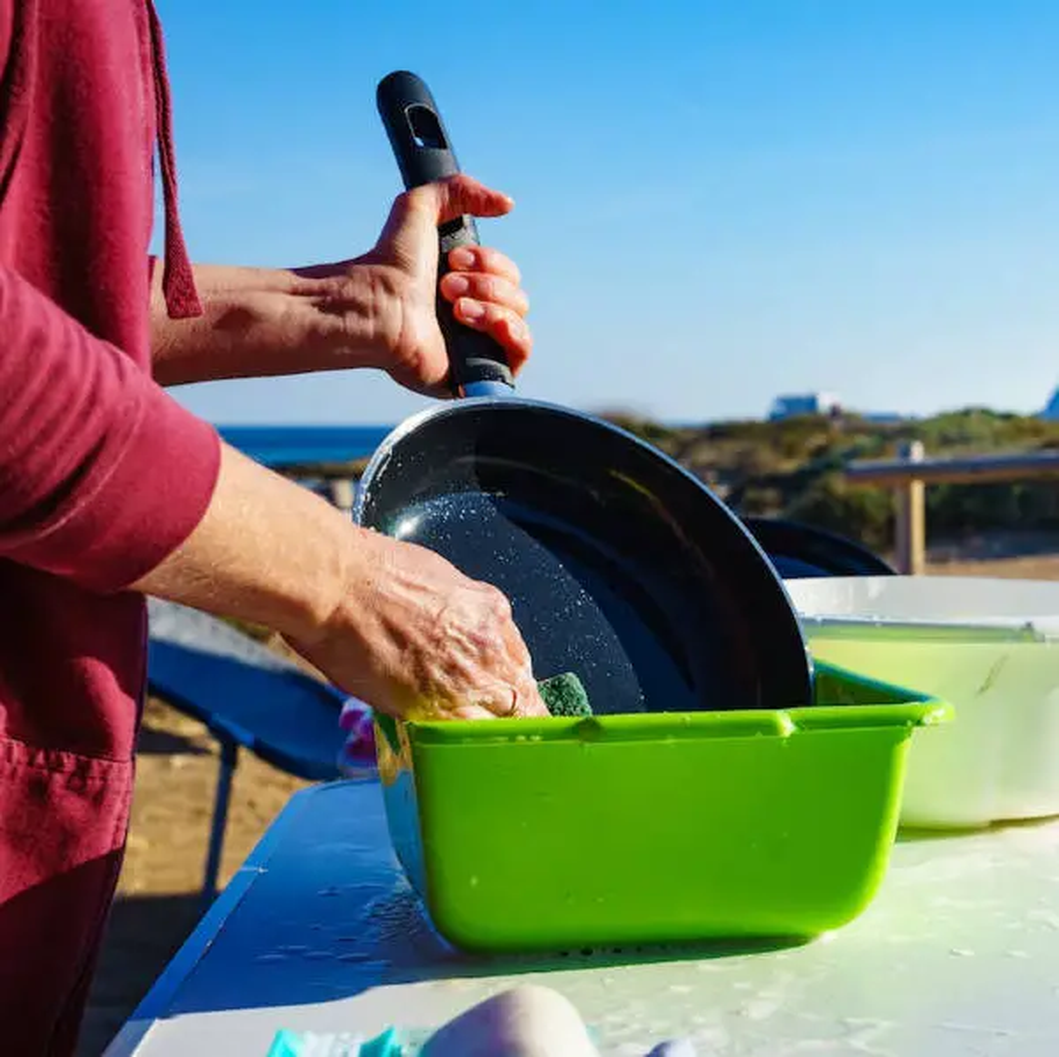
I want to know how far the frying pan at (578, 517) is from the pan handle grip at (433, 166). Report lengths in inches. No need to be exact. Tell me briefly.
Around 11 in.
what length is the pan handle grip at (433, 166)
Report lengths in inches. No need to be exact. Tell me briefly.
8 in or so.
